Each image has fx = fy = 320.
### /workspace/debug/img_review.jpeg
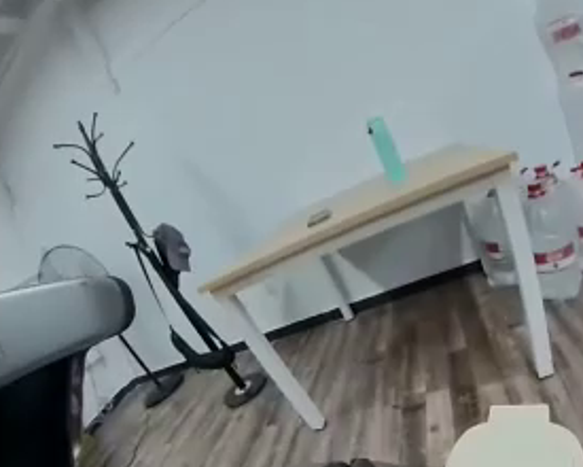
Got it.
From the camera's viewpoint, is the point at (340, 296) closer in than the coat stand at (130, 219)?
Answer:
no
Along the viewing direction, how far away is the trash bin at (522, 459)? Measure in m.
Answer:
0.36 m
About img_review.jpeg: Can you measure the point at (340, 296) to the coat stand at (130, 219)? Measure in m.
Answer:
1.46 m
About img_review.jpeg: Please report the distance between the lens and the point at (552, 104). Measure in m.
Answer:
1.52 m
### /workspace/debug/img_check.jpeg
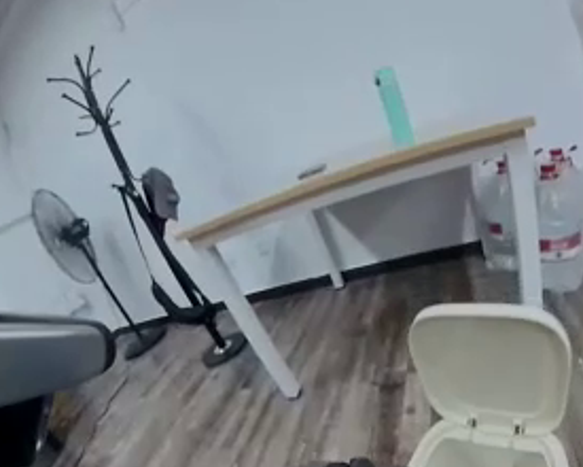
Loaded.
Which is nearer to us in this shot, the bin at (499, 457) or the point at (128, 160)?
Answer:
the bin at (499, 457)
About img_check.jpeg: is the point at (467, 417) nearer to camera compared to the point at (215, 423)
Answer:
yes
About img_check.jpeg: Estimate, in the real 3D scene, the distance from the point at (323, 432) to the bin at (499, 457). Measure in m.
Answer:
0.84 m
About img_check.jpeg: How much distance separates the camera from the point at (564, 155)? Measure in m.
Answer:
1.30 m
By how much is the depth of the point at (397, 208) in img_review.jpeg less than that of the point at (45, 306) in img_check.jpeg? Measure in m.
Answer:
2.56 m
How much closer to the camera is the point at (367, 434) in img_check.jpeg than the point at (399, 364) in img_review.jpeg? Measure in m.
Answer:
0.50 m
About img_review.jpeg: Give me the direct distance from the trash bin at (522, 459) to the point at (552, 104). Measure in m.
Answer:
1.98 m
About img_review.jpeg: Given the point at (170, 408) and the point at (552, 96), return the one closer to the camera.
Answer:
the point at (552, 96)
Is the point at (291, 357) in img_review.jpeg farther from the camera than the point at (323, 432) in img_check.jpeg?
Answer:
yes
